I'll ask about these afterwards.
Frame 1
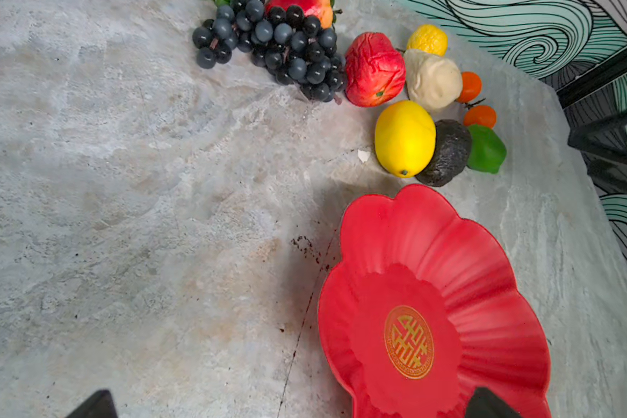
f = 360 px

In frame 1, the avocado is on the right.
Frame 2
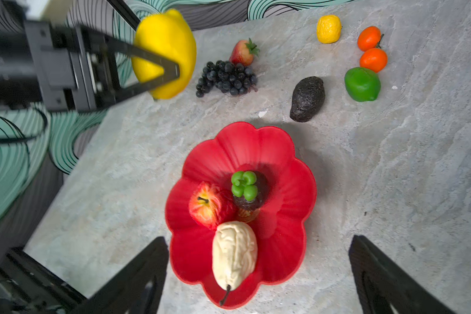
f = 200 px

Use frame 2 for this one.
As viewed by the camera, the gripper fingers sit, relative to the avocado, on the left.
